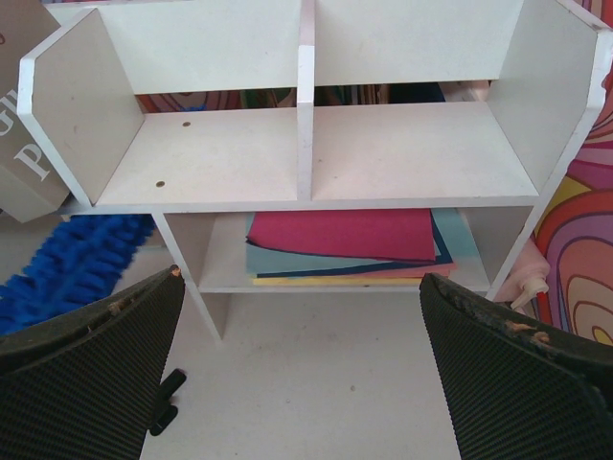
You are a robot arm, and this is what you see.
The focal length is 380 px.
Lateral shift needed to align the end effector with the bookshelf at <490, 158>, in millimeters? 163 mm to the right
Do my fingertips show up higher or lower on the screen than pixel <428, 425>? higher
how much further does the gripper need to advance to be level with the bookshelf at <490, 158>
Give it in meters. 0.183 m
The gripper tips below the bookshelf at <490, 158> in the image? yes
